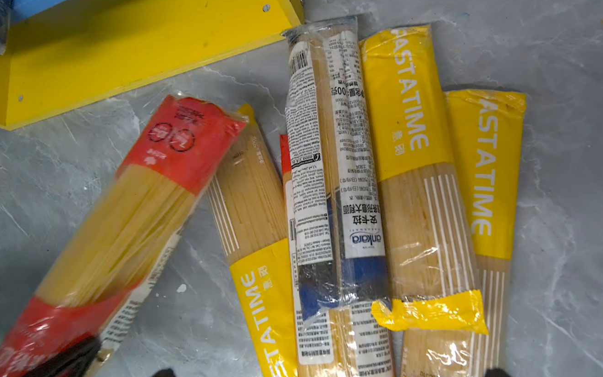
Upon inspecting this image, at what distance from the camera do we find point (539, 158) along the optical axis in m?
0.26

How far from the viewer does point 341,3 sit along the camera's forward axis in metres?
0.37

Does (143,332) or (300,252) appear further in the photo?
(143,332)

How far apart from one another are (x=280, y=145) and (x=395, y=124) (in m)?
0.12

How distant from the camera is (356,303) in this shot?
0.24 meters

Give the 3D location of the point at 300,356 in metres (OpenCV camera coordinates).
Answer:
(0.000, 0.141, 0.269)

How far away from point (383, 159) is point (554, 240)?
0.16 meters

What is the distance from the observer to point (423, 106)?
0.27 m

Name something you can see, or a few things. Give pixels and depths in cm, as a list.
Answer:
- yellow PASTATIME bag (262, 304): 30.0 cm

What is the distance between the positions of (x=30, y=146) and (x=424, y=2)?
59.7 centimetres

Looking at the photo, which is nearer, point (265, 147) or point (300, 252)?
point (300, 252)

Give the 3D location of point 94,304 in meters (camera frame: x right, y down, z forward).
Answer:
(-0.155, 0.082, 0.242)

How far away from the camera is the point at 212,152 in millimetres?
281

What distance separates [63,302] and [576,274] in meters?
0.40

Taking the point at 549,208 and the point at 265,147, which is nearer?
the point at 549,208

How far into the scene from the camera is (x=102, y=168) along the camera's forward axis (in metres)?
0.46

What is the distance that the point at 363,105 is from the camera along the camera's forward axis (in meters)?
0.29

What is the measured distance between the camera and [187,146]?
0.27 metres
